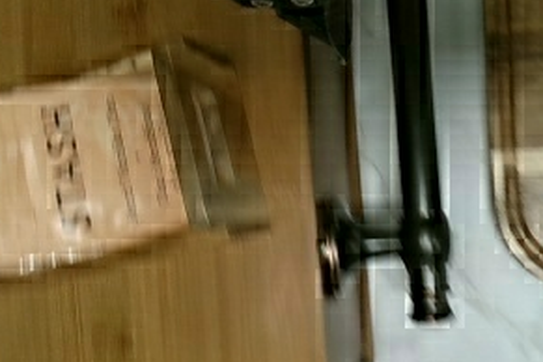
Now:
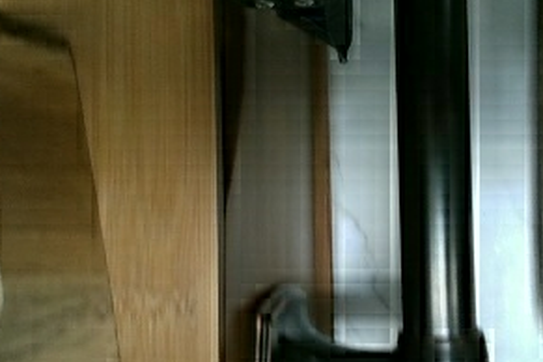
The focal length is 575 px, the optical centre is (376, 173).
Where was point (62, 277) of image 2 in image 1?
[244, 173]
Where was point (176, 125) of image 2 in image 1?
[287, 103]
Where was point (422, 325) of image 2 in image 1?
[410, 206]
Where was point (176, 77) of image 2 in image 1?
[285, 79]
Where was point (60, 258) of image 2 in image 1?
[243, 165]
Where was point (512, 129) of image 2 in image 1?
[469, 101]
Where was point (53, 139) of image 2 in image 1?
[233, 111]
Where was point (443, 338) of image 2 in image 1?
[424, 214]
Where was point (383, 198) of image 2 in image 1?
[388, 150]
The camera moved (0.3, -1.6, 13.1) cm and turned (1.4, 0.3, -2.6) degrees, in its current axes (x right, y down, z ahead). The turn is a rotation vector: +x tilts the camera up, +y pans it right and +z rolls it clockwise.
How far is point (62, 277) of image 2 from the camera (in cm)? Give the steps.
Same point in image 1: (244, 173)
Lens distortion: small
Without the rotation = (244, 173) rotated by (-1.4, -0.3, 2.6) degrees = (241, 181)
Shift in x = 241 − 62 = 179 px
Pixels from centre = 241 − 376 = -135 px
Depth = (focal length × move right − pixels from centre × move ahead) / shift = (575 × 0.3 − (-135) × 13.1) / 179 = (172.5 − (-1768.5)) / 179 = 1941 / 179 = 10.8 cm
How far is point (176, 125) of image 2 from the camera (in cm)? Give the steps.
Same point in image 1: (287, 103)
Lens distortion: small
Without the rotation = (287, 103) rotated by (-1.4, -0.3, 2.6) degrees = (287, 113)
Shift in x = 287 − 176 = 111 px
Pixels from centre = 287 − 376 = -89 px
Depth = (focal length × move right − pixels from centre × move ahead) / shift = (575 × 0.3 − (-89) × 13.1) / 111 = (172.5 − (-1165.9)) / 111 = 1338.4 / 111 = 12.1 cm
